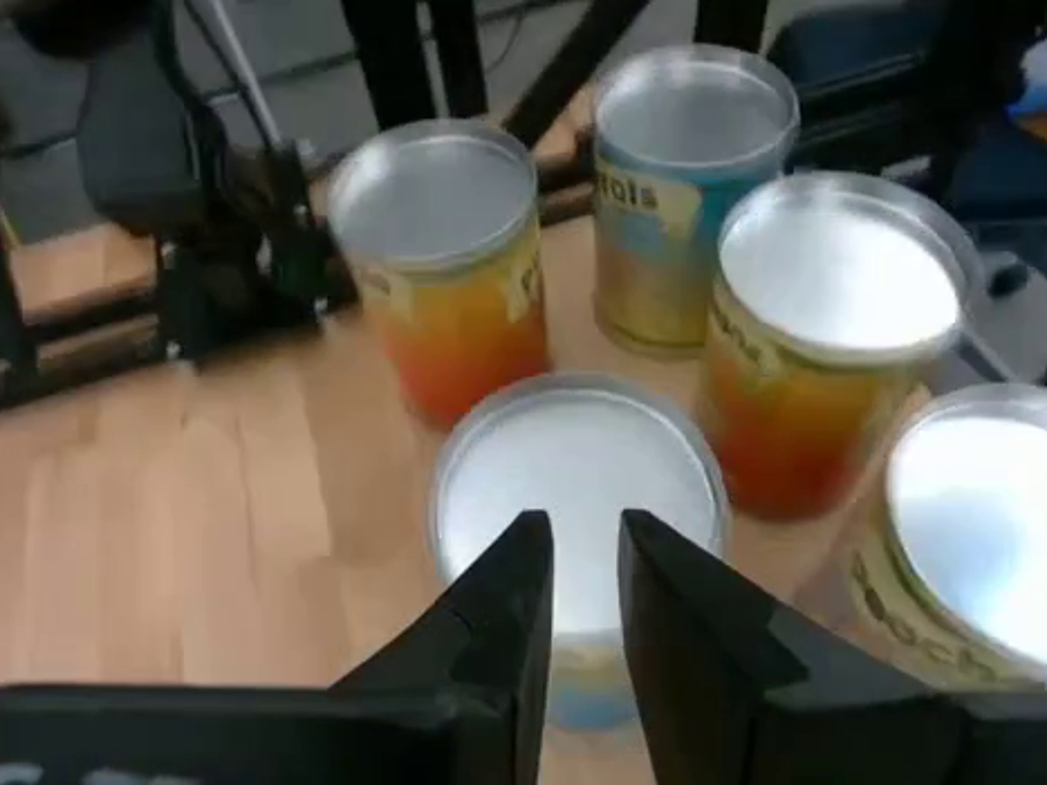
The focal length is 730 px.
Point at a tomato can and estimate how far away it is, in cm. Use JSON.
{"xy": [433, 187], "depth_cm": 23.5}
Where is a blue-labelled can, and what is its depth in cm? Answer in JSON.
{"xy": [698, 111], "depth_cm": 24.6}
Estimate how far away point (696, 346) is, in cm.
29.5
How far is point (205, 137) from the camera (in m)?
0.414
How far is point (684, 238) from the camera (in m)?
0.250
